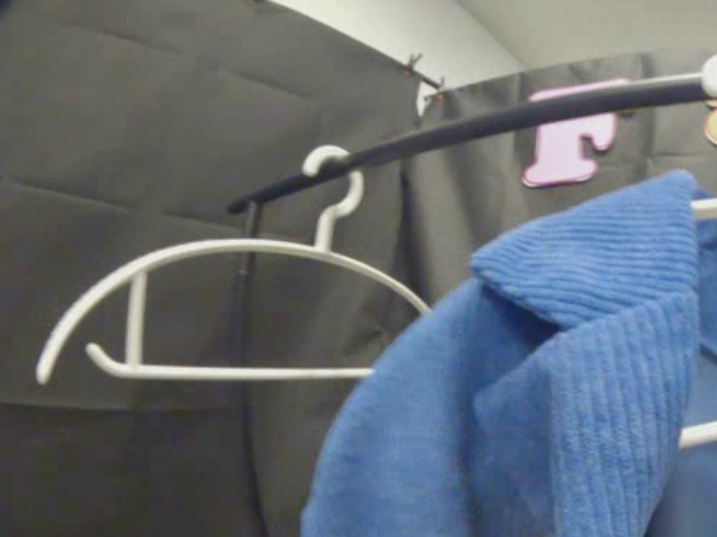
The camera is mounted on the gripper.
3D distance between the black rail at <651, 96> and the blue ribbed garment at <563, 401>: 193 millimetres
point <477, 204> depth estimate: 1071 millimetres
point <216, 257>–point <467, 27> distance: 2094 millimetres
